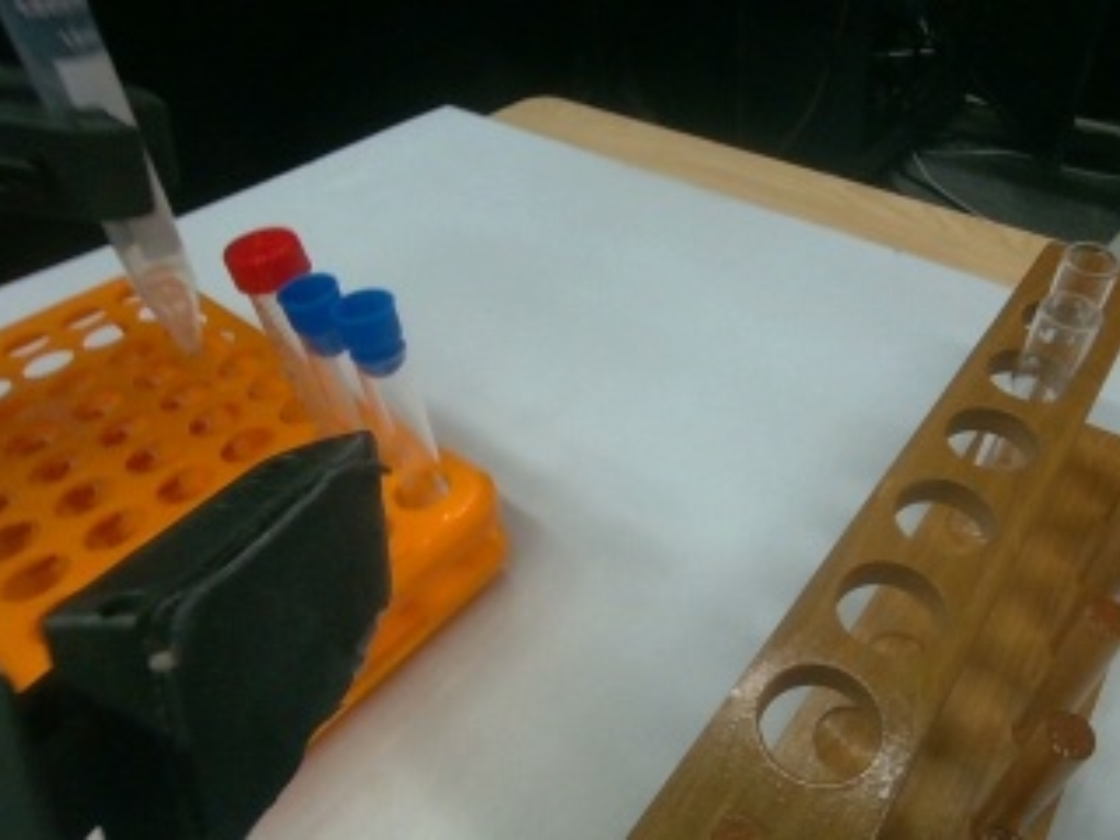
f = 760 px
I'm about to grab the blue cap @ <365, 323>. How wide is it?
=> About 0.015 meters.
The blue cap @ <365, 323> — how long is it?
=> About 0.023 meters.
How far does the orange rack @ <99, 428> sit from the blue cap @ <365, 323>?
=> About 0.151 meters.
